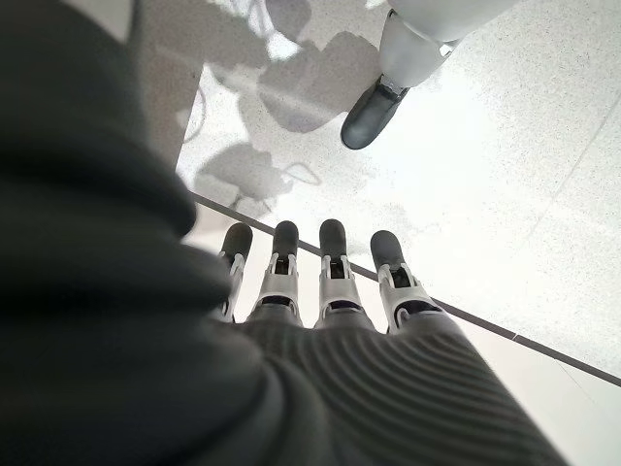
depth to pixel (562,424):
0.372 meters
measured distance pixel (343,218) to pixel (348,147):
0.142 meters
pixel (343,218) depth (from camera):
0.588 meters
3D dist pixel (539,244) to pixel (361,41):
0.486 meters
